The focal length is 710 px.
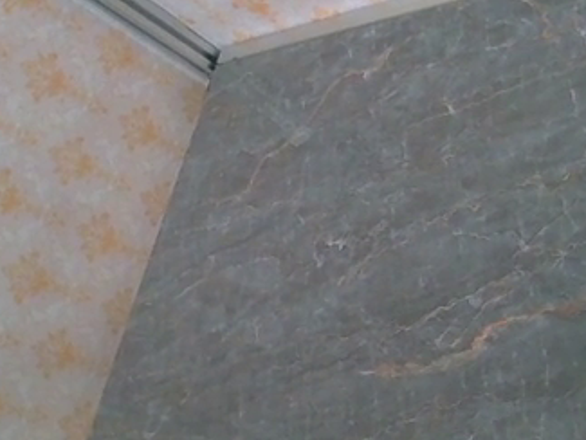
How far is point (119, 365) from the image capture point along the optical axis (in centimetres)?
75.4

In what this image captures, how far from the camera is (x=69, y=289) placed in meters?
0.811

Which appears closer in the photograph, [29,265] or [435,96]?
[435,96]

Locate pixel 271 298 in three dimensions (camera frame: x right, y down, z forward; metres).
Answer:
(-0.019, 0.069, 0.615)

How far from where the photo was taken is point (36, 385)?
0.785 m

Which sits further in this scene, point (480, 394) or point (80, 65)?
point (80, 65)

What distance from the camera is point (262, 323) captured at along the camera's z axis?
2.001 ft

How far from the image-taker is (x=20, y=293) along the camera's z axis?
0.776 meters

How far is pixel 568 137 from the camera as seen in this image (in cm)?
46.1

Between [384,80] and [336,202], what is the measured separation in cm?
11.7

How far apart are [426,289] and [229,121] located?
14.32 inches

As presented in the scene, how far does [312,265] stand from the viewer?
592 mm

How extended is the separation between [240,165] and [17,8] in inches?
11.72

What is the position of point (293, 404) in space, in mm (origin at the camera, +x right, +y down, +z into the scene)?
(0, 146, 546)

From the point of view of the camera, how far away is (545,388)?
0.403 meters

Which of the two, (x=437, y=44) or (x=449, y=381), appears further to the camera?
(x=437, y=44)

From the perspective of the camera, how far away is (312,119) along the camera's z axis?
67.3 centimetres

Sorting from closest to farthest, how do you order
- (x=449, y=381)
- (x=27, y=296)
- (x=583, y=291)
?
(x=583, y=291)
(x=449, y=381)
(x=27, y=296)

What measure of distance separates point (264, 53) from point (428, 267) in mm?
381

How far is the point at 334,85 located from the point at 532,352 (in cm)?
34.2

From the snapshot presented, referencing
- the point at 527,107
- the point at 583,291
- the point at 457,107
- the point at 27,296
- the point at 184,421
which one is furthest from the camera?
the point at 27,296

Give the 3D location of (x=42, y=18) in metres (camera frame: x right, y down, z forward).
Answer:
(-0.274, -0.219, 0.793)

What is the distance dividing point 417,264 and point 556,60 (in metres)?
0.172
